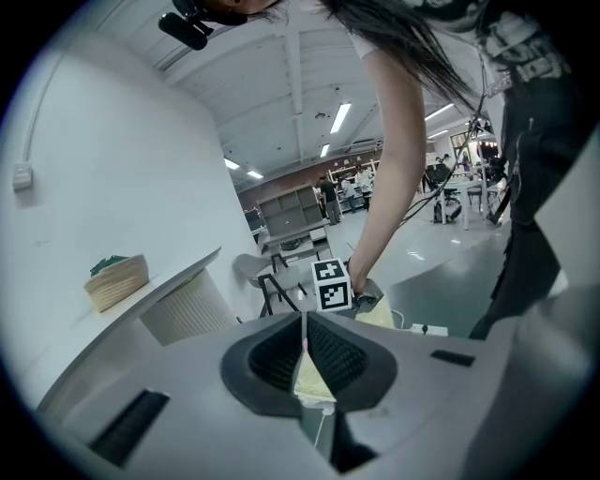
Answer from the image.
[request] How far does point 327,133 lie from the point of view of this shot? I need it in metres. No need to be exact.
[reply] 3.49
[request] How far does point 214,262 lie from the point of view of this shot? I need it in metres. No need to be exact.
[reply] 1.07
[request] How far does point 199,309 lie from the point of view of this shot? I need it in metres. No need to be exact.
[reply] 0.34
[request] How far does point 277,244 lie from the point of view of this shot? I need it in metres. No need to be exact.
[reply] 2.03
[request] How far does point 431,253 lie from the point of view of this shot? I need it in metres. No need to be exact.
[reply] 1.58
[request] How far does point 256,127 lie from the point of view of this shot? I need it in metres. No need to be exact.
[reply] 2.32
